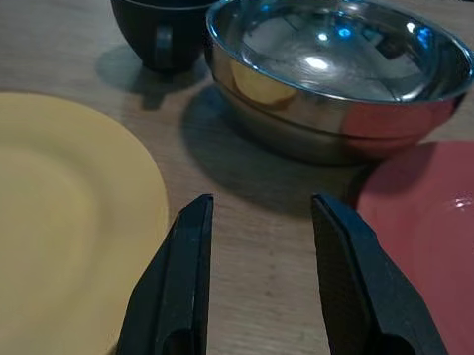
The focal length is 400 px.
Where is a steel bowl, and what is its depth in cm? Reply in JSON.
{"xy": [338, 60], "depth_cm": 31.4}
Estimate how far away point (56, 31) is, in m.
0.379
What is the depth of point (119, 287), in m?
0.173
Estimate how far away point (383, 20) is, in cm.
30.9
